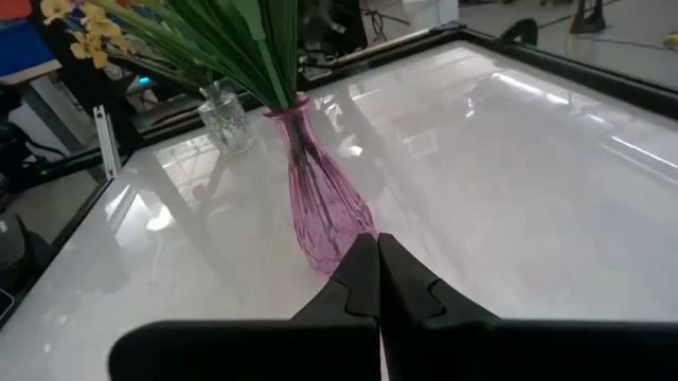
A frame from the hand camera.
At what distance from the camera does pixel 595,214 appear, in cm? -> 26.7
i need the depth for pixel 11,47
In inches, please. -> 71.8
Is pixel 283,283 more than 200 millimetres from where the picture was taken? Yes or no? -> yes
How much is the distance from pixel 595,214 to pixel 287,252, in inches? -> 10.4
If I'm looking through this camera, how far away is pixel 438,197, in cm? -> 33.7
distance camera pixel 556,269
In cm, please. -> 23.9
